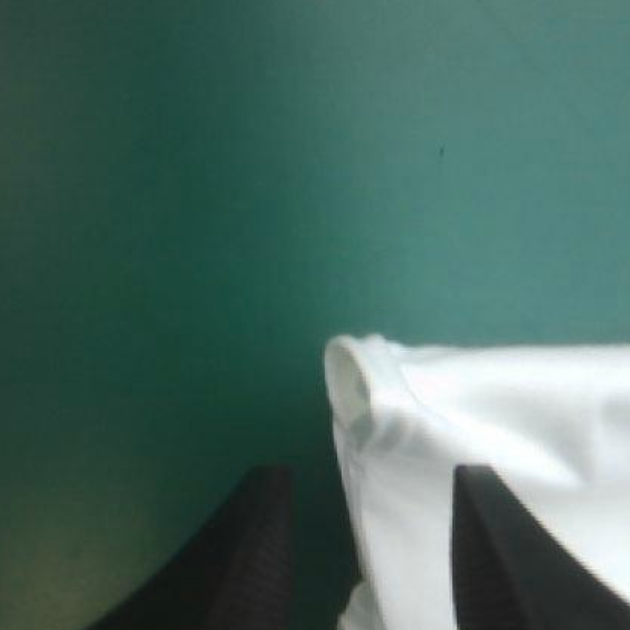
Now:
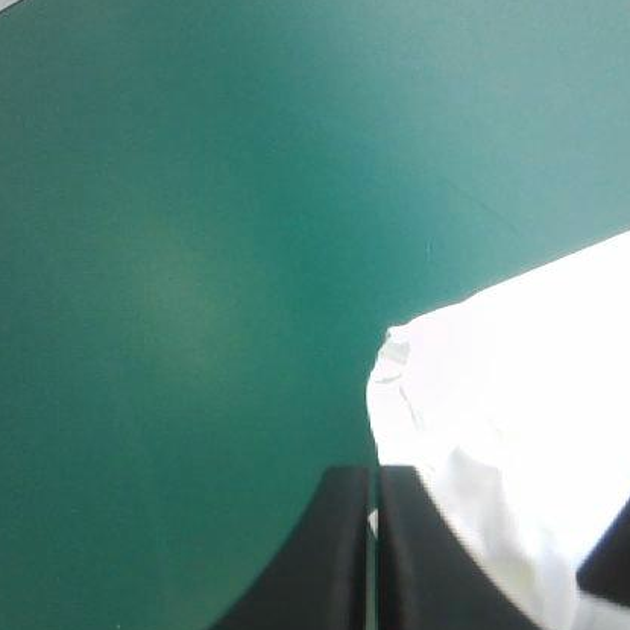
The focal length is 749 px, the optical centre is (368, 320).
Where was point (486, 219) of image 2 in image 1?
[554, 160]
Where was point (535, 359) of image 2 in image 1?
[591, 451]
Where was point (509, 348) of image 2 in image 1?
[548, 419]
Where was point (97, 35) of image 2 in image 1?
out of view
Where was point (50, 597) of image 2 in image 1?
out of view
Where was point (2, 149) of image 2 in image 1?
out of view
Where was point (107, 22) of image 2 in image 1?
out of view
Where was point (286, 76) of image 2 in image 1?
out of view
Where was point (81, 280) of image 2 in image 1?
out of view
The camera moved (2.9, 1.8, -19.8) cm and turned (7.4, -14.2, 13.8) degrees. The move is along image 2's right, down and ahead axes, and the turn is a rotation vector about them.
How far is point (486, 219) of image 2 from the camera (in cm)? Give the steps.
Match in image 1: (554, 160)
Lens distortion: small
Corrected for the turn = (554, 160) rotated by (-7.4, 14.2, -13.8) degrees = (723, 183)
Disparity in x = 723 - 486 = 237 px
Pixels from centre = 723 - 368 = 355 px
Depth = (focal length × move right - pixels from centre × move ahead) / disparity = (749 × 2.9 - 355 × (-19.8)) / 237 = (2172.1 - (-7029)) / 237 = 9201.1 / 237 = 38.8 cm
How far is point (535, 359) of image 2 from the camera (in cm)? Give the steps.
Match in image 1: (591, 451)
Lens distortion: small
Corrected for the turn = (591, 451) rotated by (-7.4, 14.2, -13.8) degrees = (866, 485)
Disparity in x = 866 - 535 = 331 px
Pixels from centre = 866 - 368 = 498 px
Depth = (focal length × move right - pixels from centre × move ahead) / disparity = (749 × 2.9 - 498 × (-19.8)) / 331 = (2172.1 - (-9860.4)) / 331 = 12032.5 / 331 = 36.4 cm
